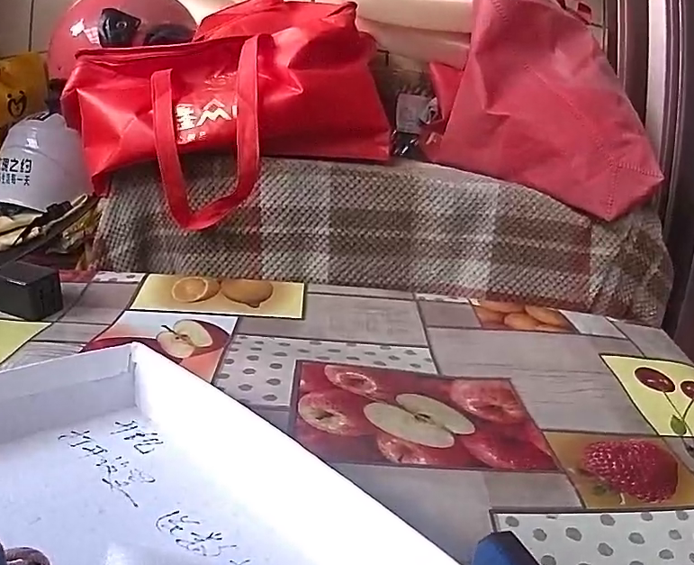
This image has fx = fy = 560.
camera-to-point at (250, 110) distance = 23.2in.
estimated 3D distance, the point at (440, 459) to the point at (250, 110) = 17.3in.
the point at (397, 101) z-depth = 31.4in.
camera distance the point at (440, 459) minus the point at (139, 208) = -14.5in.
